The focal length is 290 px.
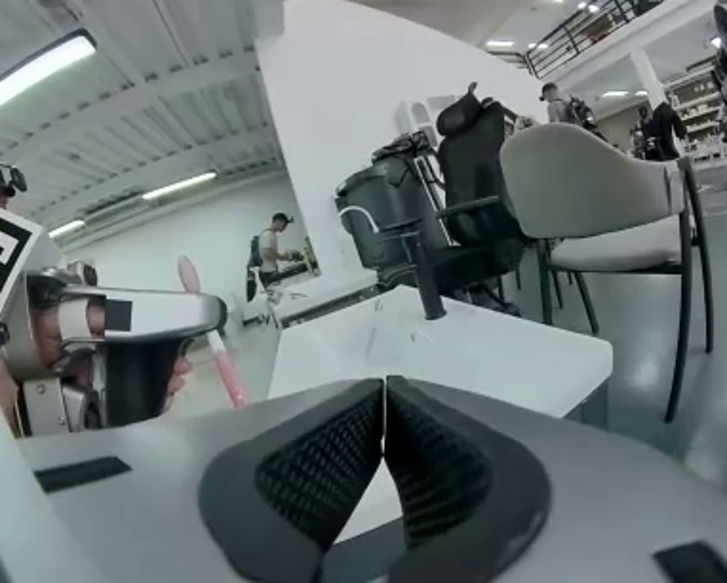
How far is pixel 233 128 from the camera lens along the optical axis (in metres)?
3.28

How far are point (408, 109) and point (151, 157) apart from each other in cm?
344.6

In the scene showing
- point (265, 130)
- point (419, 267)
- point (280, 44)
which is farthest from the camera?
point (265, 130)

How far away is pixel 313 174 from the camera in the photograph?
1.93 m

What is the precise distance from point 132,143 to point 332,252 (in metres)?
3.03

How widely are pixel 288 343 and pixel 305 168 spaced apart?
5.053 ft

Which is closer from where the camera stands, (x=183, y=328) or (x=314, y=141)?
(x=183, y=328)

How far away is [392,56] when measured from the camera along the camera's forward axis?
8.376 ft

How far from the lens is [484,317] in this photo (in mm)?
485

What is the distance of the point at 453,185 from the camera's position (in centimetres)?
131.2

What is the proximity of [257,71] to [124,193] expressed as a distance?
11.131ft

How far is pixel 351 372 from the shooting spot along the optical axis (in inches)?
20.29

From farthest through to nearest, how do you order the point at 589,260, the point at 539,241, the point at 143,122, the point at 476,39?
the point at 476,39 > the point at 143,122 > the point at 539,241 > the point at 589,260

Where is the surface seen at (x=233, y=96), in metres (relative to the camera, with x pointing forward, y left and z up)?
(2.557, 1.474, 2.049)

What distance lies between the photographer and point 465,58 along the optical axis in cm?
277.0

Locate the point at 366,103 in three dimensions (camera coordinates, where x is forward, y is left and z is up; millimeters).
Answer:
(2528, -4, 1886)

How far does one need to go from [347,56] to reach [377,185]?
6.777ft

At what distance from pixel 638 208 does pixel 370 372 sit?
2.053 feet

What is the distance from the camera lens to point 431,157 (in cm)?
160.5

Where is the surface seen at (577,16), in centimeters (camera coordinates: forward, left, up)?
(294.4, -393.3, 488.7)

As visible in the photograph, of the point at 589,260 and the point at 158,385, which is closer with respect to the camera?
the point at 158,385

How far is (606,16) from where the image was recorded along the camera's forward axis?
253.3cm

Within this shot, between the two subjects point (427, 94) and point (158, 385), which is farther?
point (427, 94)
